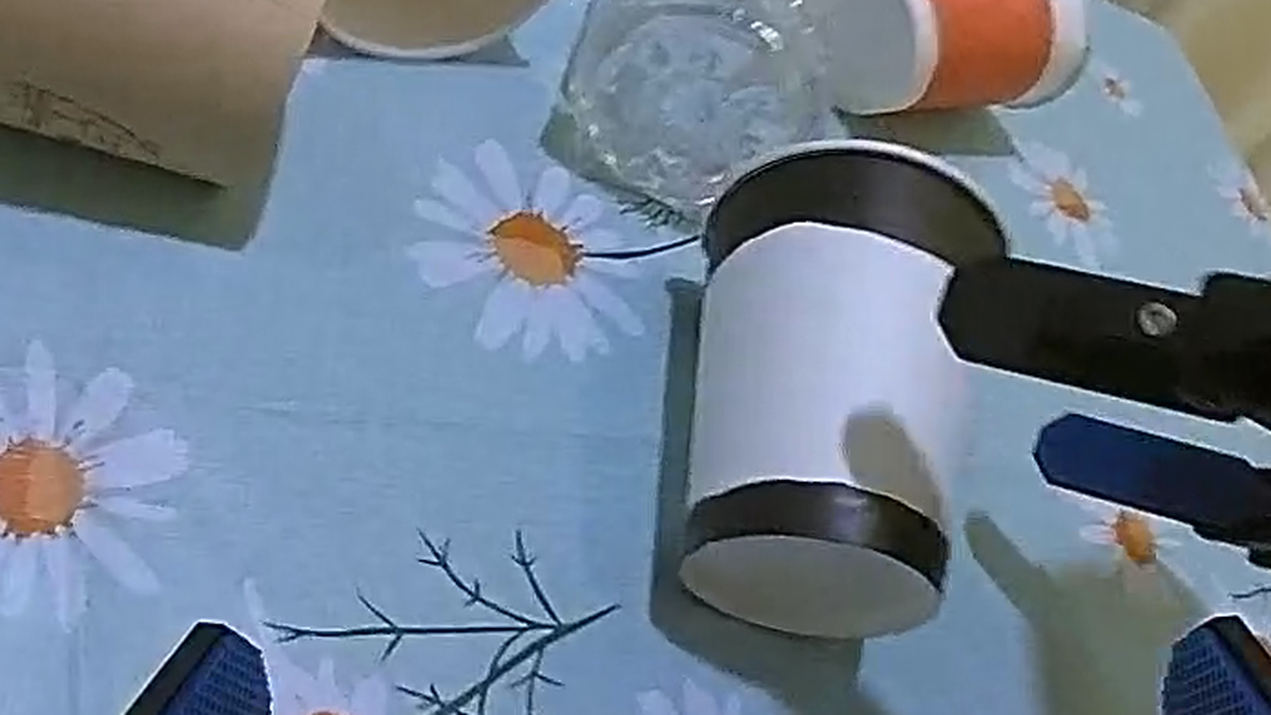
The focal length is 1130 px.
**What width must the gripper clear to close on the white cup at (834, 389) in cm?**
5.7 cm

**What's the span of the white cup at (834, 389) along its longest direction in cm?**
10.8 cm

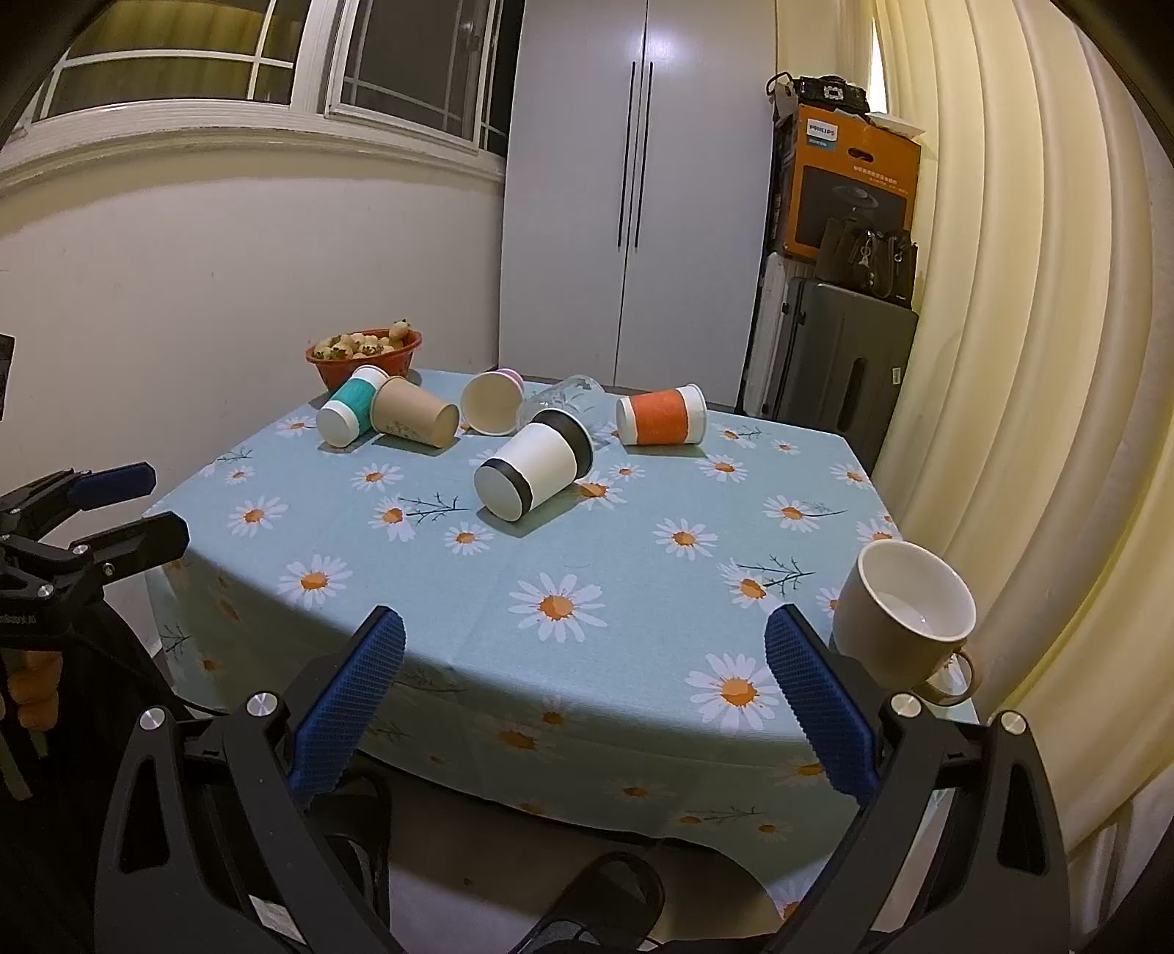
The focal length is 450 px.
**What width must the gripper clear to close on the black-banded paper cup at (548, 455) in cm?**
6.0 cm

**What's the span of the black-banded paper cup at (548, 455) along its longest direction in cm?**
10.8 cm

